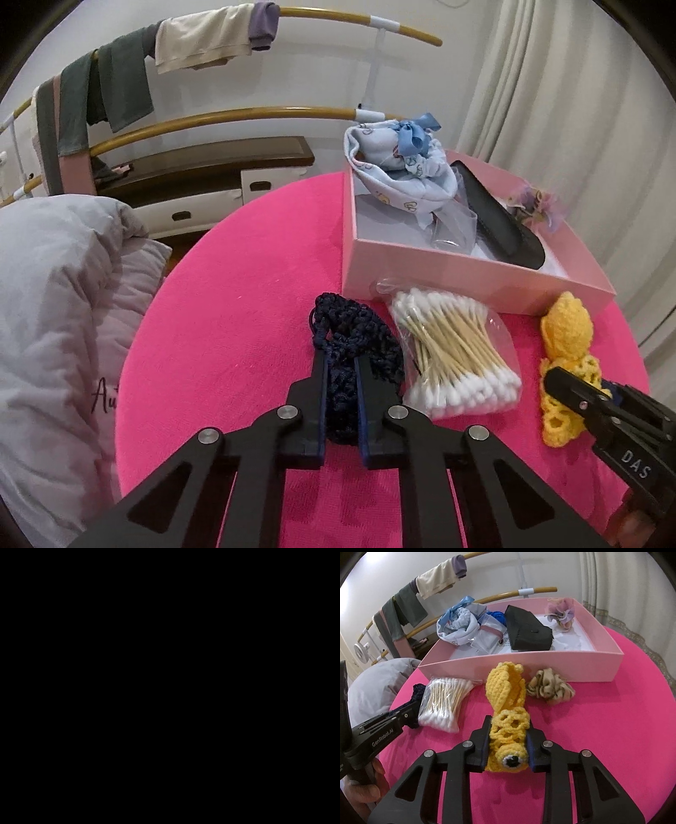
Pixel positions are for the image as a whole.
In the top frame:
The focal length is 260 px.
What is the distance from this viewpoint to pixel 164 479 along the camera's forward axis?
4.7 centimetres

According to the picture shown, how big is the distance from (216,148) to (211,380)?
1382 mm

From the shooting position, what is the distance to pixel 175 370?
3.92 inches

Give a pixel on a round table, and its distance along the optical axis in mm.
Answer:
[219, 304], 127 mm

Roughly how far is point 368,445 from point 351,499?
3.6 cm

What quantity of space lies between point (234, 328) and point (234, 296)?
0.019 meters

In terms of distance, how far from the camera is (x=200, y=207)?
105.3 centimetres

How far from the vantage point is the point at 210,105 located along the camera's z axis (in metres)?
1.009

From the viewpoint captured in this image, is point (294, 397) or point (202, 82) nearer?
point (294, 397)

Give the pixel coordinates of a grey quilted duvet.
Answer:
[55, 304]

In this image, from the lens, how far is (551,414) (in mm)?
107

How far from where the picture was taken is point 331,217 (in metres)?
0.191

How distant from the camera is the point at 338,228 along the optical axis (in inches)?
7.25

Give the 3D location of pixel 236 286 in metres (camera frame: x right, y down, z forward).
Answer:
(-0.052, -0.004, 0.136)

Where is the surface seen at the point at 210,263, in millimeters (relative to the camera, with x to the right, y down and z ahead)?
(-73, -18, 144)

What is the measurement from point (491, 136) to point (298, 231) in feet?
5.079

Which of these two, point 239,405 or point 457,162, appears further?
point 457,162

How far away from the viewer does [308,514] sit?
0.073 meters

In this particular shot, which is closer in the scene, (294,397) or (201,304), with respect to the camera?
(294,397)
